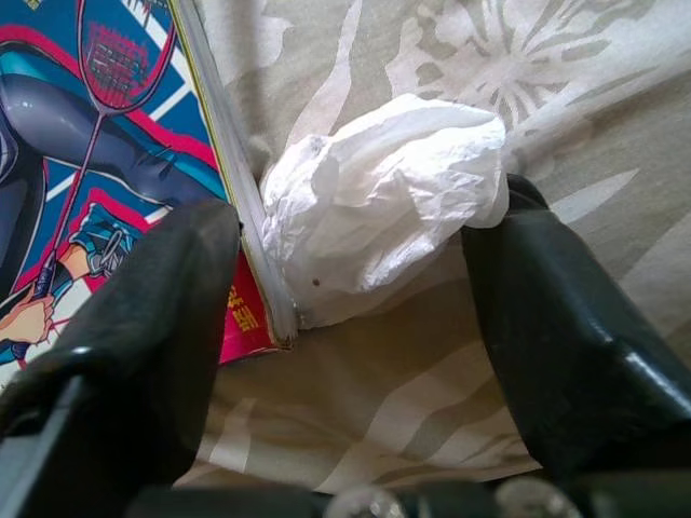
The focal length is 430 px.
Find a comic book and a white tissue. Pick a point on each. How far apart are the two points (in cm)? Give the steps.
Comic book: pixel (119, 135), depth ≈ 11.1 cm
White tissue: pixel (365, 200), depth ≈ 7.9 cm
Difference across the image ≈ 6.5 cm
Depth difference = 11.1 - 7.9 = 3.2 cm
Distance = sqrt(difference across the image^2 + depth difference^2) = sqrt(6.5^2 + 3.2^2) = 7.2 cm
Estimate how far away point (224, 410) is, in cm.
12.6
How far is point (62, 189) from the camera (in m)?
0.119
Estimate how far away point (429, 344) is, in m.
0.104
